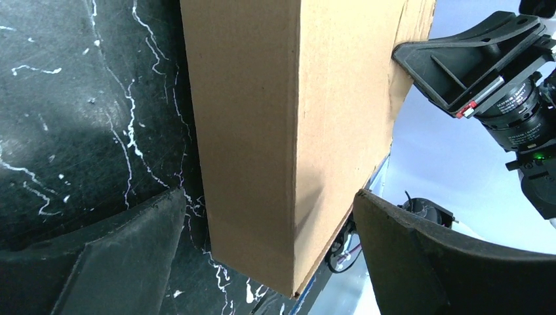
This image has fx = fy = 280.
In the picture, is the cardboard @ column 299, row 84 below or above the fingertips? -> Above.
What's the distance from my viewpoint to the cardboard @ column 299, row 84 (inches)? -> 4.2 inches.
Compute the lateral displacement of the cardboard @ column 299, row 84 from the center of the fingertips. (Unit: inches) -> Right by 0.5 inches.
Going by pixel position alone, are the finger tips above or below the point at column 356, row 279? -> Above.
